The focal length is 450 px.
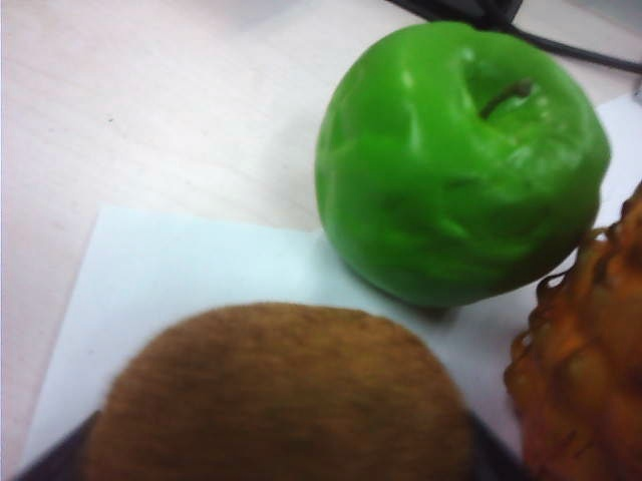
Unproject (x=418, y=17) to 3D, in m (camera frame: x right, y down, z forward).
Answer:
(0.055, -0.134, 0.276)

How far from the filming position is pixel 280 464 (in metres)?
0.072

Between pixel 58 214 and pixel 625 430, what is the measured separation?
0.150 metres

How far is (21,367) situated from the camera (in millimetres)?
109

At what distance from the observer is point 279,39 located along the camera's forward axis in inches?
8.80

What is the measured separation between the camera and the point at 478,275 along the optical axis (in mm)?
111

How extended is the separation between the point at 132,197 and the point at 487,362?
0.123 metres

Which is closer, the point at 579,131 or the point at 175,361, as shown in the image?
the point at 175,361

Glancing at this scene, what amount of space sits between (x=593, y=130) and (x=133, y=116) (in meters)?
0.148

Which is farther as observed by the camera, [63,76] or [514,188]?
[63,76]

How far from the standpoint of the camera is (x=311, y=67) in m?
0.216

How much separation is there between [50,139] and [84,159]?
14mm

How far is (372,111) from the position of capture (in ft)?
0.357

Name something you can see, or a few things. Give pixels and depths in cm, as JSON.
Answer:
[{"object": "orange pineapple", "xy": [587, 371], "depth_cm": 9.4}, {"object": "green apple", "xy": [457, 160], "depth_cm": 10.0}, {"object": "brown kiwi", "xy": [276, 396], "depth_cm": 7.8}]

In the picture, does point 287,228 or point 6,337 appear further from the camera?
point 287,228

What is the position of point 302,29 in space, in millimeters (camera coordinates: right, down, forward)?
(-13, -107, 234)

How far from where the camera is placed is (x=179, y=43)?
0.201m

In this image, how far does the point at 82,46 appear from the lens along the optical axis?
0.604 ft
